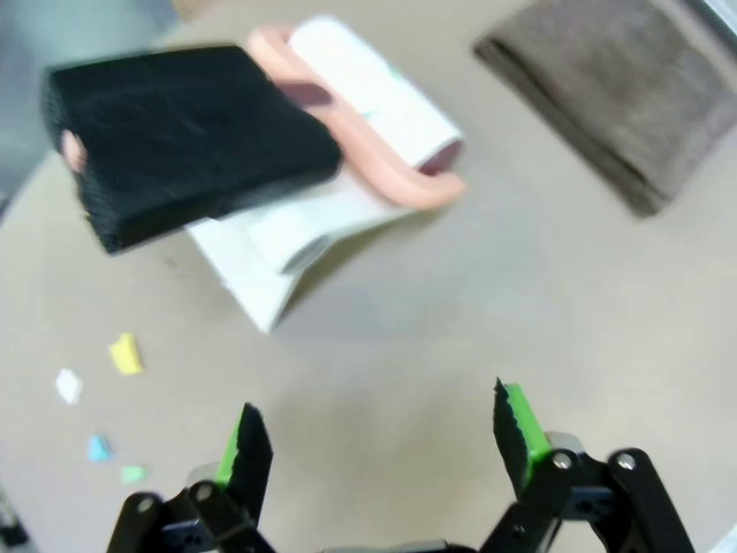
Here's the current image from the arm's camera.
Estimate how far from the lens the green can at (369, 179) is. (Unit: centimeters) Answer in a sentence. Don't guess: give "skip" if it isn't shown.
skip
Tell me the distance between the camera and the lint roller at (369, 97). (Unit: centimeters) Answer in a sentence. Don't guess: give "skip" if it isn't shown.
Looking through the camera, the lint roller at (369, 97) is about 17.5 centimetres away.
